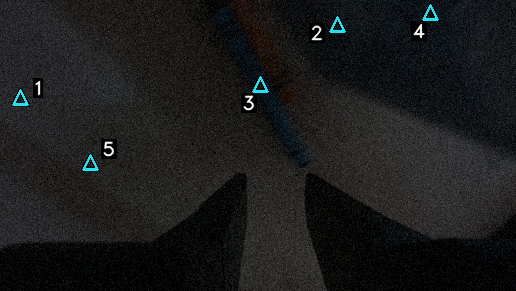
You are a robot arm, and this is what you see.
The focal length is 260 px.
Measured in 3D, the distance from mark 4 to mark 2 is 51 mm.
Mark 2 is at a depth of 122 mm.
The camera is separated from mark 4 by 131 mm.
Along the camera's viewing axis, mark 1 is 102 mm out.
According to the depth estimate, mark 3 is 117 mm from the camera.
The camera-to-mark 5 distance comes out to 114 mm.
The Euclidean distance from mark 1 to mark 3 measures 96 mm.
